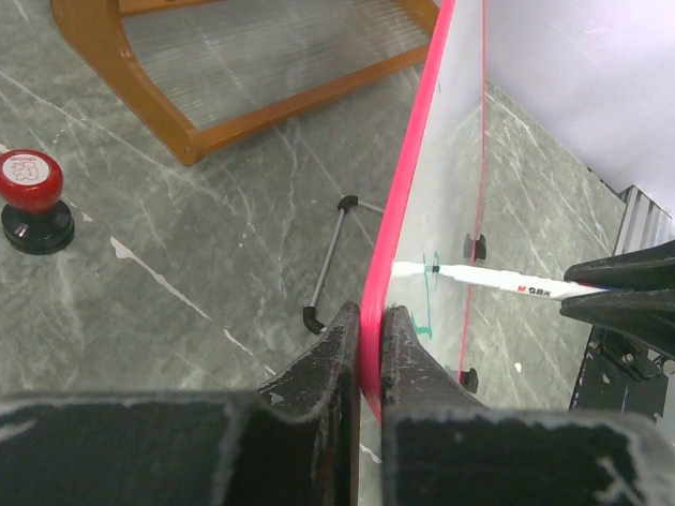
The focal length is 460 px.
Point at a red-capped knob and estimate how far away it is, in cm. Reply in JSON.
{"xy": [28, 177], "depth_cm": 28.1}
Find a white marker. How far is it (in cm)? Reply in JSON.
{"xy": [548, 288], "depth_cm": 21.0}
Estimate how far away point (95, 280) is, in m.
0.340
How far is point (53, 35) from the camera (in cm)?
41.9
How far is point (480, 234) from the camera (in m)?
0.558
